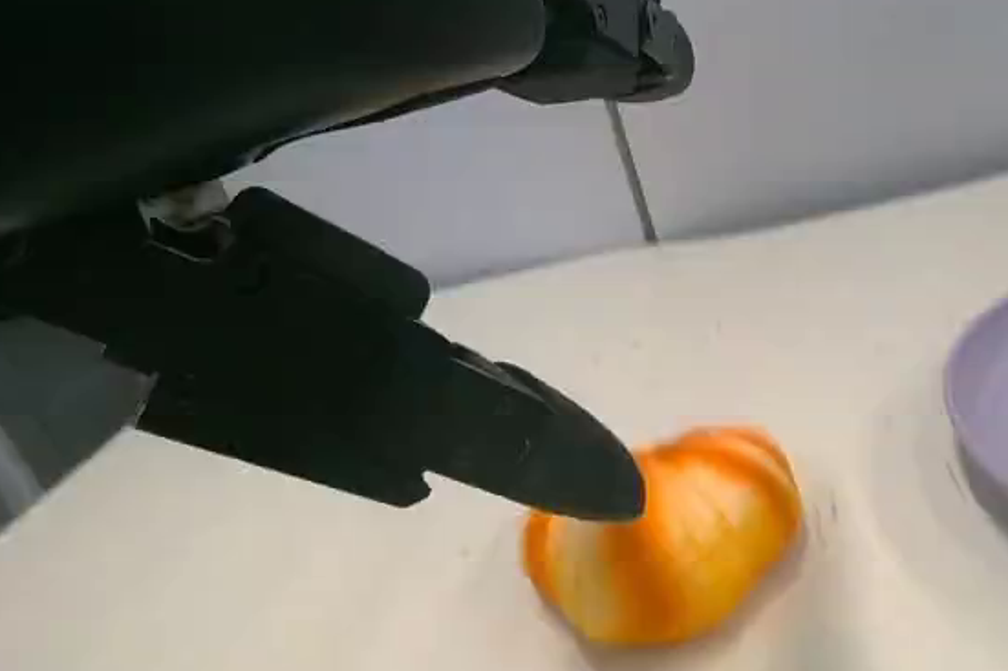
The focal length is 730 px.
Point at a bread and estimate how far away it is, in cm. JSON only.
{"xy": [674, 542], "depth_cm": 23.6}
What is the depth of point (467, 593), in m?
0.30
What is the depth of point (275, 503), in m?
0.42
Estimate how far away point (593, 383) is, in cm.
43.5
